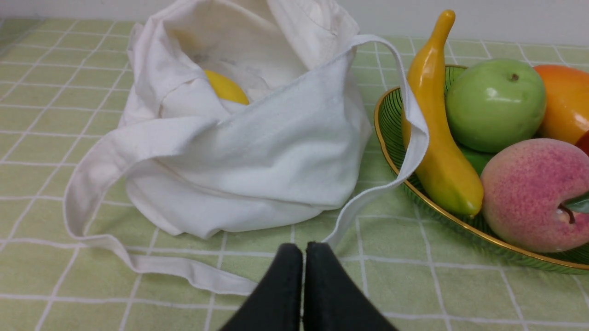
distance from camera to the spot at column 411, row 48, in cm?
The depth is 51.9 cm.
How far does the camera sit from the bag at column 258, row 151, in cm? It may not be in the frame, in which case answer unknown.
It's roughly 24.8 cm from the lens.
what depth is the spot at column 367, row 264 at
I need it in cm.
The depth is 26.0 cm.
